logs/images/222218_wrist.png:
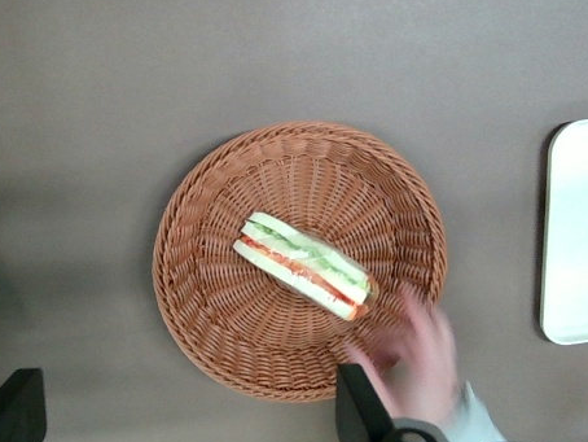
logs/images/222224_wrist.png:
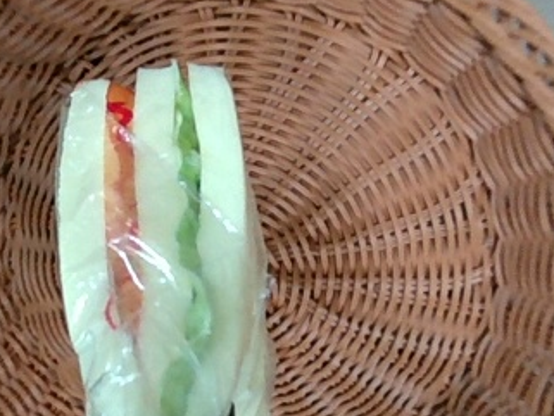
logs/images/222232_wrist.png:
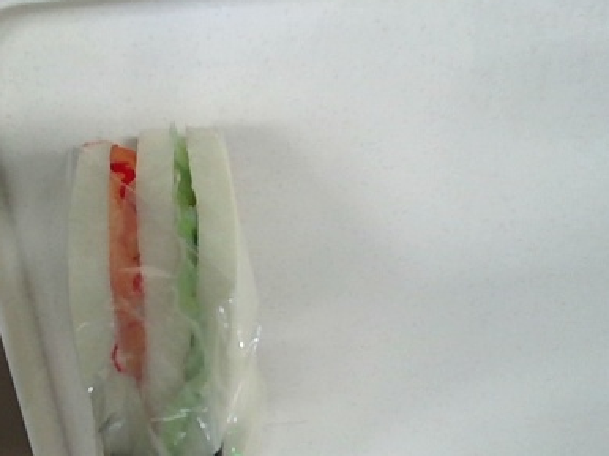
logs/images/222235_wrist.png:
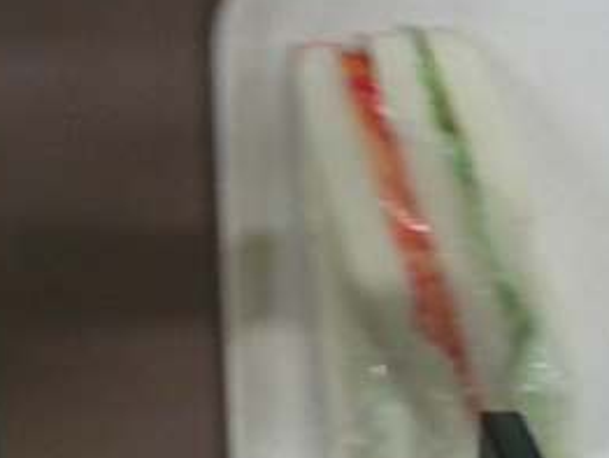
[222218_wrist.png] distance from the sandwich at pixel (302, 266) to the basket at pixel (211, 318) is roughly 14 cm
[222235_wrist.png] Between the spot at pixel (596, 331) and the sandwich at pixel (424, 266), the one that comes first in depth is the sandwich at pixel (424, 266).
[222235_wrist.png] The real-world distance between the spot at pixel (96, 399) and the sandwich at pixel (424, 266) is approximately 13 cm.
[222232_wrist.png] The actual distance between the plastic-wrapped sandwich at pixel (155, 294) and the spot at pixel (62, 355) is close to 10 cm.
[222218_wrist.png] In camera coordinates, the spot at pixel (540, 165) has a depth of 57 cm.
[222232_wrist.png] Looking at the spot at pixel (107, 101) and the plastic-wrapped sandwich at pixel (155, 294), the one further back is the spot at pixel (107, 101).
